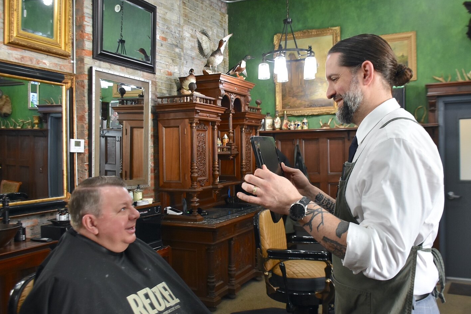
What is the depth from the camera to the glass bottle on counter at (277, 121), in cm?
589.5
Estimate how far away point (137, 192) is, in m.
3.934
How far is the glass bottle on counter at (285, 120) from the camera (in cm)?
588.3
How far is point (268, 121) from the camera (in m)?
5.949
